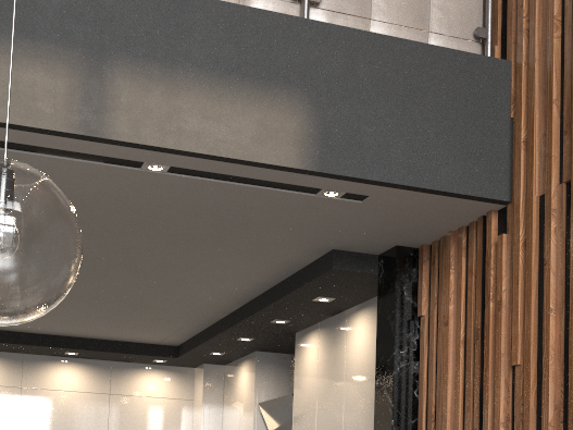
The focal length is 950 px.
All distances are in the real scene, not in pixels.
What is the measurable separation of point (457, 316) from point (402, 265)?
19.6 inches

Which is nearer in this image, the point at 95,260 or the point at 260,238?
the point at 260,238

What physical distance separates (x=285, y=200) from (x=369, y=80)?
1.93 ft

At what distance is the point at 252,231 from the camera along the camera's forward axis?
180 inches

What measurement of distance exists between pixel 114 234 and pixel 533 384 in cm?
214

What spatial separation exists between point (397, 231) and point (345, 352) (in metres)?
1.35

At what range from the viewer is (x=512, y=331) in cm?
385

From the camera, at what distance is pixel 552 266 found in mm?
3687

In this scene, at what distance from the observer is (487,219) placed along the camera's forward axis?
419 cm

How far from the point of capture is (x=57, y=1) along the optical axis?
3612 millimetres

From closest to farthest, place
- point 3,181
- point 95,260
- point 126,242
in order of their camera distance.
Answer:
point 3,181 → point 126,242 → point 95,260

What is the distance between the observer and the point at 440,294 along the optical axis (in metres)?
4.49

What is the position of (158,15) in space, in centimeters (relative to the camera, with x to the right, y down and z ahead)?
(-48, -71, 373)

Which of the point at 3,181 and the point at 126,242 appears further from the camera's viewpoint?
the point at 126,242

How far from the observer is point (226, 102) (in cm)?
374

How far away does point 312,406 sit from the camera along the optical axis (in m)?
6.01

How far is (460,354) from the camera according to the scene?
13.9 feet

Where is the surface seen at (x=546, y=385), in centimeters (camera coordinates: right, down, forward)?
(98, 63, 356)

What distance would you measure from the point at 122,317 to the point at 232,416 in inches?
59.3

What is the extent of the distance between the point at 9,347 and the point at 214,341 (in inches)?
71.4

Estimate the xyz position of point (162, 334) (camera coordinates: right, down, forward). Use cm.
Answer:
(-96, 91, 731)

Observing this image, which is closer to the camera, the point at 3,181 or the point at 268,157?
the point at 3,181

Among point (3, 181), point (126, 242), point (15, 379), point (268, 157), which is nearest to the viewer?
point (3, 181)
